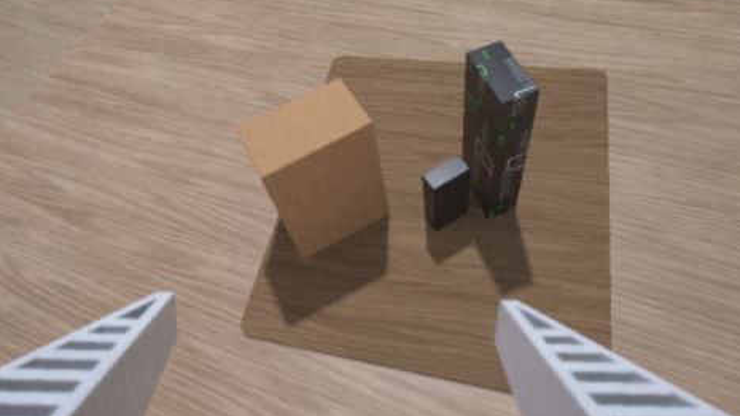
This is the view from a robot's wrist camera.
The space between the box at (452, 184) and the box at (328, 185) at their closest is 3.4 cm.
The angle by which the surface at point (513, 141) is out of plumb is 0 degrees.
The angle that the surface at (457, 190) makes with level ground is 90 degrees.
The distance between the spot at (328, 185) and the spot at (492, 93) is 14.5 cm.
